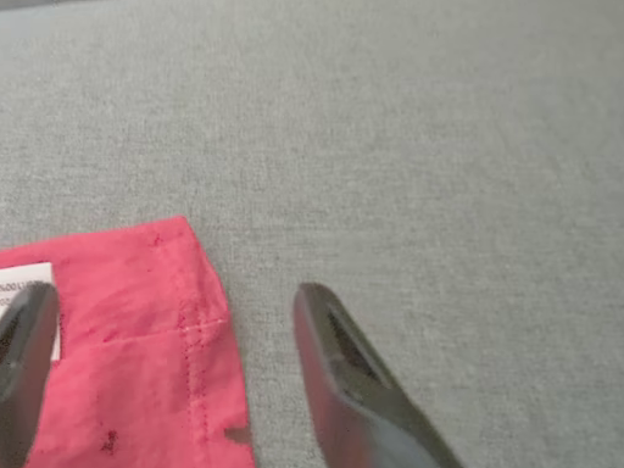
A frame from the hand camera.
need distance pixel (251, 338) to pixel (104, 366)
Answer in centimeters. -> 4.8 centimeters
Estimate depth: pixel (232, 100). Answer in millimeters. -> 273 millimeters
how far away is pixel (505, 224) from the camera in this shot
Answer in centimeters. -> 23.4 centimeters
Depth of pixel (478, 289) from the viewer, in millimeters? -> 215 millimeters
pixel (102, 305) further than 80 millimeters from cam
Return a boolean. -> true
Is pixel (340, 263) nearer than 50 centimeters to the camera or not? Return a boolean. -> true
